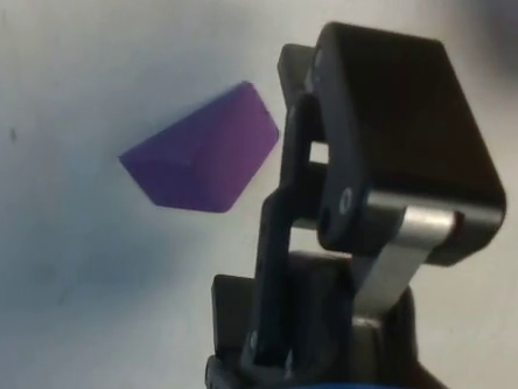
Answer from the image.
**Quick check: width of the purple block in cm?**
3.6 cm.

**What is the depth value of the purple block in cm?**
24.9 cm.

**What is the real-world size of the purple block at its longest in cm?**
5.7 cm.

